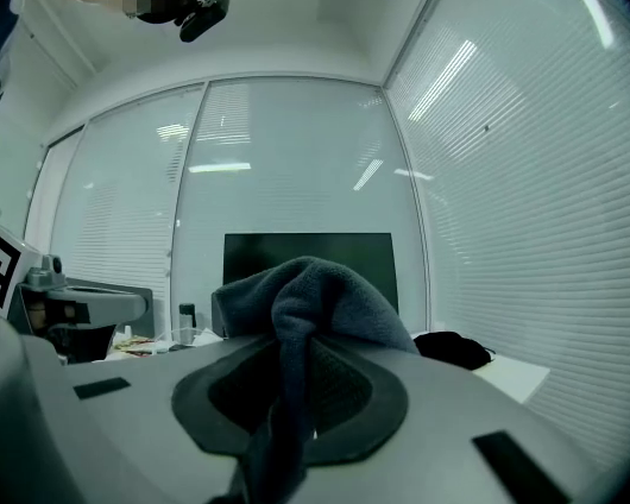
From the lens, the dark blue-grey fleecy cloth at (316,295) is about 9.4 centimeters away.
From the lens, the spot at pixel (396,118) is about 98.2 centimeters away.
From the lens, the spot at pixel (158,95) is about 76.4 centimeters away.
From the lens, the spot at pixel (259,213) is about 79.3 centimeters away.
